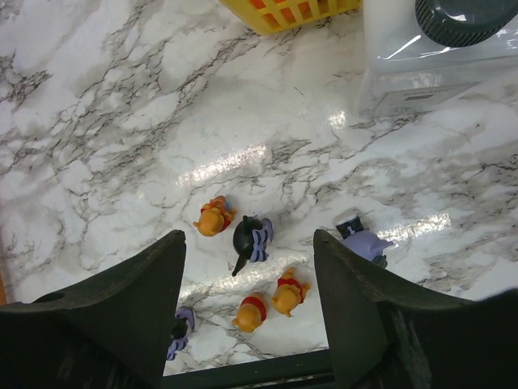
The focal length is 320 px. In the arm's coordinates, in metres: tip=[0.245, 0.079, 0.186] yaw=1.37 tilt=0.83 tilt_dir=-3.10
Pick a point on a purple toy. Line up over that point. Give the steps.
Purple toy: pixel (362, 242)
Spot straight below the gripper: (298, 203)
Error right in the image ≈ 0.059 m
Error up in the image ≈ -0.031 m
Image right, in the arm's axes = (cos(yaw), sin(yaw)) = (cos(1.37), sin(1.37)) = (0.199, 0.980)
Image up, in the arm's axes = (-sin(yaw), cos(yaw)) = (-0.980, 0.199)
Move = error right × image right + error up × image up = 0.059 × (0.199, 0.980) + (-0.031) × (-0.980, 0.199) = (0.042, 0.052) m
New position = tip + move = (0.245, 0.079) + (0.042, 0.052) = (0.287, 0.131) m
Length of the move = √(0.042² + 0.052²) = 0.067 m
Lined up before moving (within 0.02 m)? 0.067 ≥ 0.02, so no
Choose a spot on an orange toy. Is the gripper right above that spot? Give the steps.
Orange toy: pixel (218, 212)
Spot straight below the gripper: (298, 203)
Error right in the image ≈ -0.070 m
Error up in the image ≈ -0.006 m
Image right, in the arm's axes = (cos(yaw), sin(yaw)) = (cos(1.37), sin(1.37)) = (0.199, 0.980)
Image up, in the arm's axes = (-sin(yaw), cos(yaw)) = (-0.980, 0.199)
Move = error right × image right + error up × image up = -0.070 × (0.199, 0.980) + (-0.006) × (-0.980, 0.199) = (-0.008, -0.070) m
New position = tip + move = (0.245, 0.079) + (-0.008, -0.070) = (0.237, 0.009) m
Length of the move = √((-0.008)² + (-0.070)²) = 0.070 m
Lined up (within 0.02 m)? 0.070 ≥ 0.02, so no
